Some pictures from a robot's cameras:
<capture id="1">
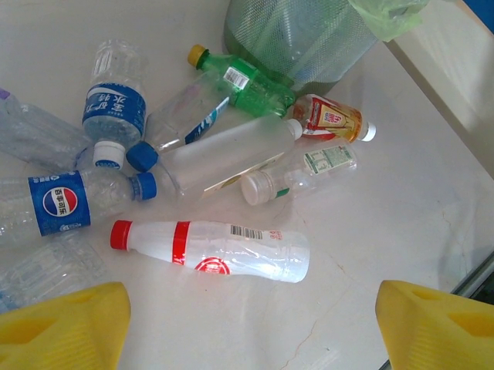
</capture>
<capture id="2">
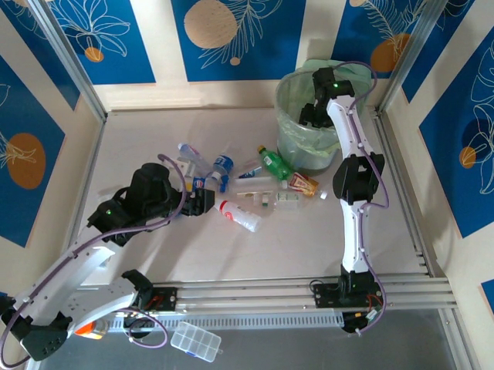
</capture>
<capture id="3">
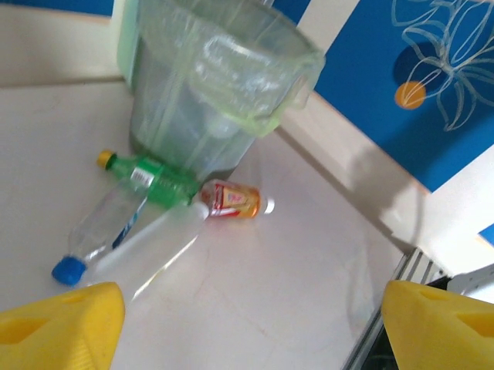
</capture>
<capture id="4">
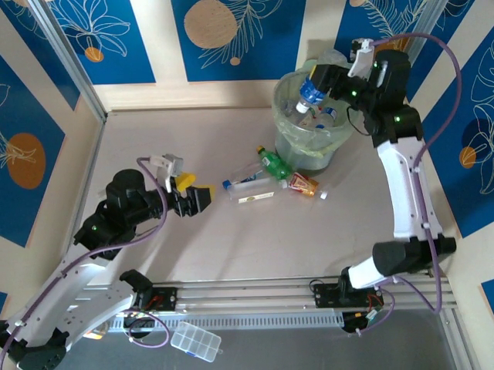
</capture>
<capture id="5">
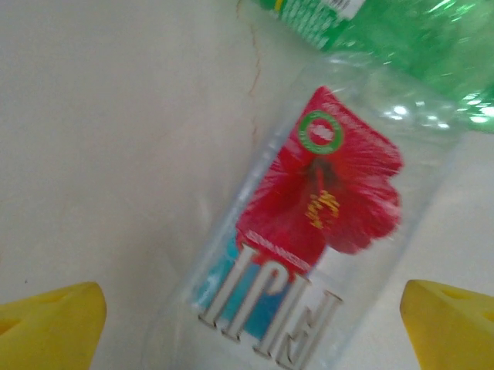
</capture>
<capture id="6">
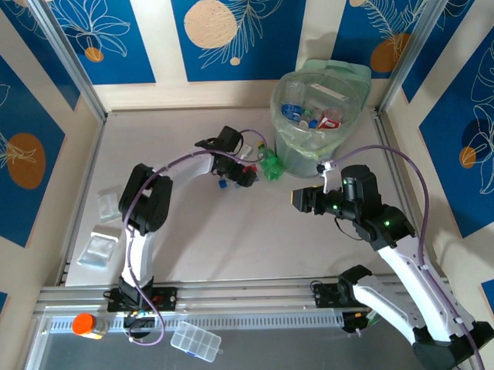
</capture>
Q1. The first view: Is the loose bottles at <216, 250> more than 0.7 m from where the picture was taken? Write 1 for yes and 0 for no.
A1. 0

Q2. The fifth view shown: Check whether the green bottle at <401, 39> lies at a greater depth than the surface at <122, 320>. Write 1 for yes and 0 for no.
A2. 0

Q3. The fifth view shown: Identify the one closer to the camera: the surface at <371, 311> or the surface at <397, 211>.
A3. The surface at <397, 211>

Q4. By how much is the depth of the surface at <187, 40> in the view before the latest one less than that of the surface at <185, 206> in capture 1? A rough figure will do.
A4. 0.23 m

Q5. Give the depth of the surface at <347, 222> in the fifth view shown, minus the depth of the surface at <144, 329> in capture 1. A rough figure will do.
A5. -0.21 m

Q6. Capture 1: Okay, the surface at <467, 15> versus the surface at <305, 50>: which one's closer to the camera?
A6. The surface at <305, 50>

